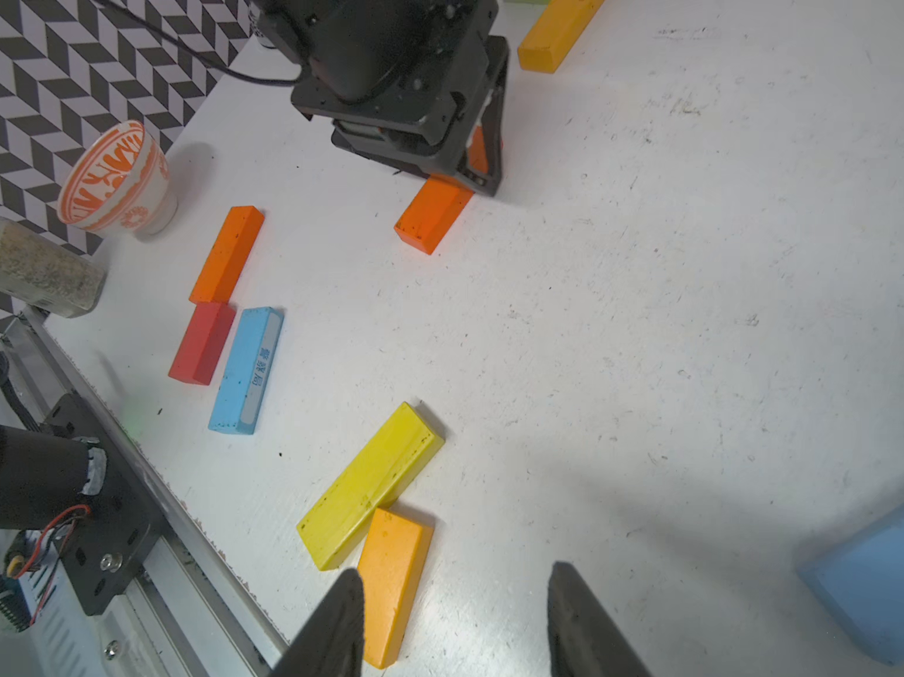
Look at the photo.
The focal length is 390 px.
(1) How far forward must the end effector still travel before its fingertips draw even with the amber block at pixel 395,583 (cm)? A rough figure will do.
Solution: 6 centimetres
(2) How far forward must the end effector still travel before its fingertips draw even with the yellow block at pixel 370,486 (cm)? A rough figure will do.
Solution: 9 centimetres
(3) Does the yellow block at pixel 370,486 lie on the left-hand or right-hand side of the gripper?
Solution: Left
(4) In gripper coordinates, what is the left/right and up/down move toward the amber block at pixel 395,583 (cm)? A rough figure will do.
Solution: Left 2 centimetres and down 8 centimetres
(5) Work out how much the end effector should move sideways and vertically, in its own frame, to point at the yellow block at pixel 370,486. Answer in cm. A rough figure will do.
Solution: Left 3 centimetres and down 6 centimetres
